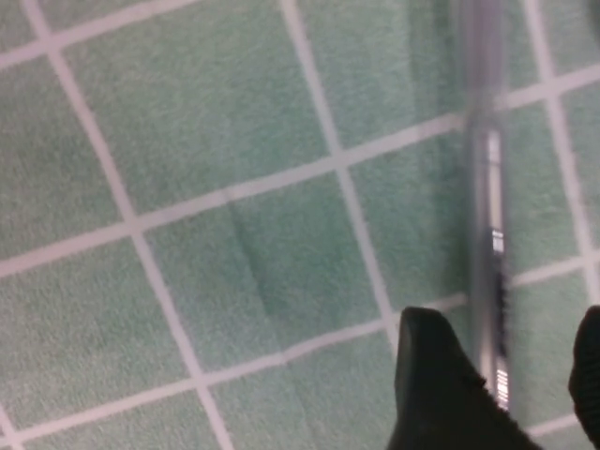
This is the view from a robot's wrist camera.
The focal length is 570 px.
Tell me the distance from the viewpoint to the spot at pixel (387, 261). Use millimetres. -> 127
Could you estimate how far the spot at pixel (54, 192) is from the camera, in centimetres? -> 12.2
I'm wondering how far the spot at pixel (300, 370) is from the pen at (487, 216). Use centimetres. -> 5.5
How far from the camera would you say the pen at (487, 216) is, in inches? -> 4.9
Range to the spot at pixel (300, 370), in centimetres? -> 13.2
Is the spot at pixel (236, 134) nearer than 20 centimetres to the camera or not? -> Yes.
